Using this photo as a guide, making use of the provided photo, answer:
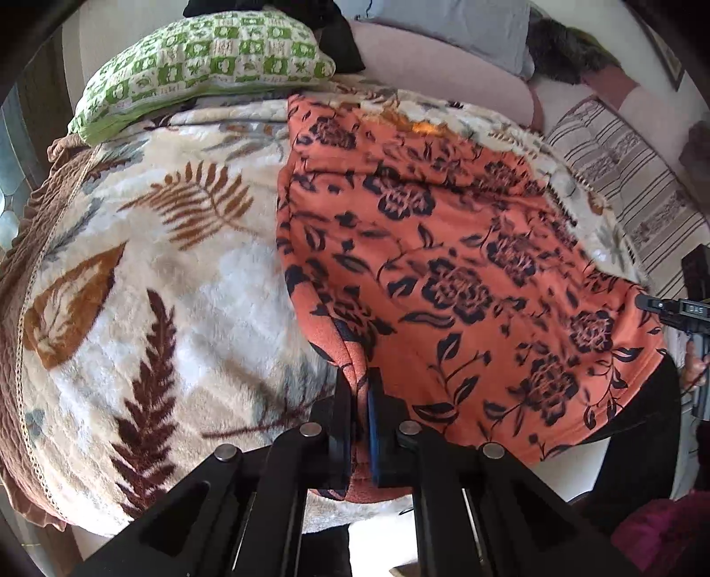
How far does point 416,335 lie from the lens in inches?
7.84

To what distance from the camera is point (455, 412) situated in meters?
0.175

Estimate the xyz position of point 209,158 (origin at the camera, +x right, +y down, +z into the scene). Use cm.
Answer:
(-18.4, -18.7, 27.4)

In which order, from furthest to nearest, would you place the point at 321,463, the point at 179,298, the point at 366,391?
the point at 179,298 → the point at 366,391 → the point at 321,463

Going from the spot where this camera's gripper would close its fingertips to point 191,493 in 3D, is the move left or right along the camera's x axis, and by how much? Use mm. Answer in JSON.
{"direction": "left", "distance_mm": 41}

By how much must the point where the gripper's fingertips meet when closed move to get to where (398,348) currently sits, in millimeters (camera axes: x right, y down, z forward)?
(31, -5, 57)

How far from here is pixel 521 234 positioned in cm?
30.5

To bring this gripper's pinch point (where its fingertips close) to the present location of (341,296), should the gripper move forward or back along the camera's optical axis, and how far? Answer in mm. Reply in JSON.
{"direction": "forward", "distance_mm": 61}

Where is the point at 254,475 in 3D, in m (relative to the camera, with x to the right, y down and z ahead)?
(-0.028, 0.047, 0.062)

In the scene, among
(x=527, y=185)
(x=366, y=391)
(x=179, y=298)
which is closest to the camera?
(x=366, y=391)

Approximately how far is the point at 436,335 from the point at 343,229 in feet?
0.397

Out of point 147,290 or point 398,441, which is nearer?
point 398,441

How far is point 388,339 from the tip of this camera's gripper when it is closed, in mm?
64

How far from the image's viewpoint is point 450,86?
1.700 feet

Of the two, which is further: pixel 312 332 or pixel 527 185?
pixel 527 185

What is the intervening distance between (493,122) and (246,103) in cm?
65.1

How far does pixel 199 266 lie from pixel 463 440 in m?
0.238

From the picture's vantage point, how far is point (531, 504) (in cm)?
4.4

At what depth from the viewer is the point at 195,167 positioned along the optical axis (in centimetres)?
25.2

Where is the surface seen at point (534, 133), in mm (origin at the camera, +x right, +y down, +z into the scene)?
(607, -581, 630)

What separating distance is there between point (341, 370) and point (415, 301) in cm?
11.8

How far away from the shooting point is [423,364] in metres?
0.189

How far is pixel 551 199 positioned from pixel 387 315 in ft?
1.684

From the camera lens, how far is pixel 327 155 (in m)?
0.266

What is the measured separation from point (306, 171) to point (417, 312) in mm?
181

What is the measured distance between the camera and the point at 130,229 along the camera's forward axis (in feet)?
0.653

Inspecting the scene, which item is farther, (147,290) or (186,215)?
(186,215)
